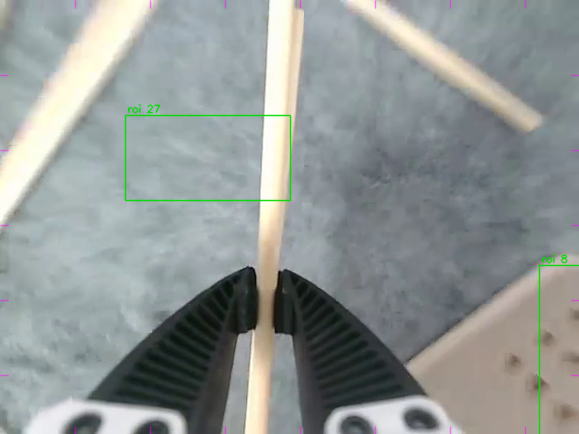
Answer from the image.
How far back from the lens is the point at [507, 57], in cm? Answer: Around 20.1cm.
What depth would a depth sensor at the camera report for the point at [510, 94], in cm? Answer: Around 20.5cm.
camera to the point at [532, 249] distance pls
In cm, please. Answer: Around 22.4cm.
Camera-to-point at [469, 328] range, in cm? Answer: Around 22.9cm.
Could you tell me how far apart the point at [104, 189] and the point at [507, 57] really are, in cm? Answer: Around 20.8cm.
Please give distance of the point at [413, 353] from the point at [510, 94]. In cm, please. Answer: Around 14.7cm.
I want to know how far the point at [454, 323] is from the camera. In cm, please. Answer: Around 23.2cm.
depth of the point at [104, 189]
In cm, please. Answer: Around 20.4cm.
